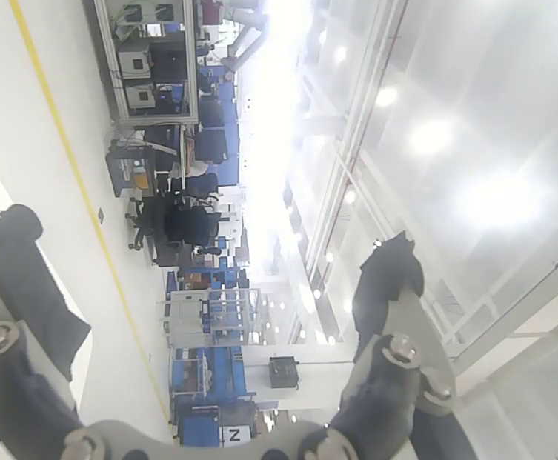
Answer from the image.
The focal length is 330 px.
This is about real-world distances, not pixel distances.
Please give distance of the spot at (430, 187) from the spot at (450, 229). 65 centimeters
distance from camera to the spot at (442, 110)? 480 centimeters
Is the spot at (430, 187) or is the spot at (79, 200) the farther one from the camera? the spot at (430, 187)
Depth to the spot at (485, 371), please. 500 centimeters
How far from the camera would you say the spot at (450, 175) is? 488 centimeters
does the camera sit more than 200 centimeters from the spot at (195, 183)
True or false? true
